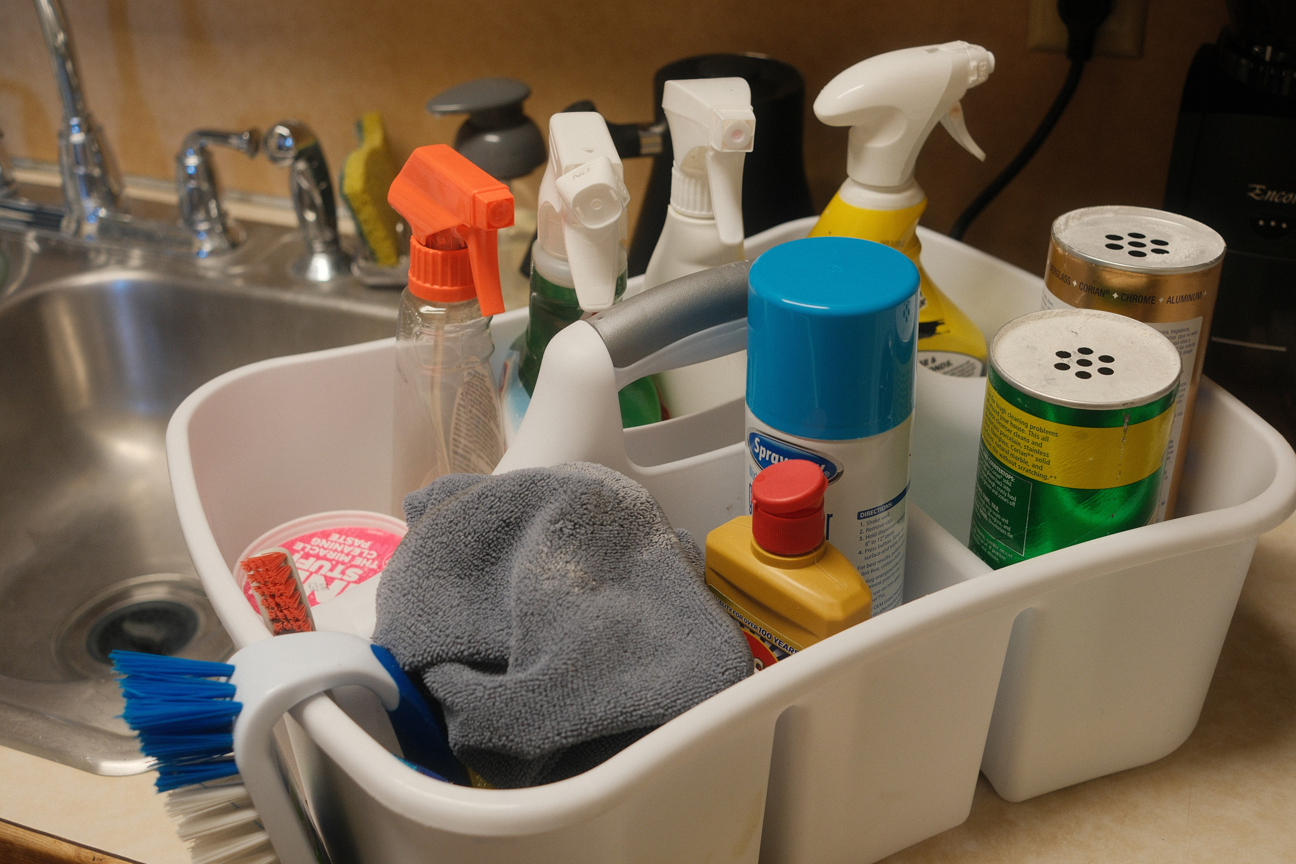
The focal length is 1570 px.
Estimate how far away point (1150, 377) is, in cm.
63.5
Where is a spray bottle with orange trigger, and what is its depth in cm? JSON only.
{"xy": [447, 320], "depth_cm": 74.5}
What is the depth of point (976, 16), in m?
0.949
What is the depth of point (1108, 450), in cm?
63.3
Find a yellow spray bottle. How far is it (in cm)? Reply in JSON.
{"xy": [888, 171], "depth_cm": 74.8}
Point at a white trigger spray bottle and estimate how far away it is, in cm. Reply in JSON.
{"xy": [704, 218], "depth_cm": 75.2}
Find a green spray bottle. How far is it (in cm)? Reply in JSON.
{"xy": [576, 259], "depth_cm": 69.5}
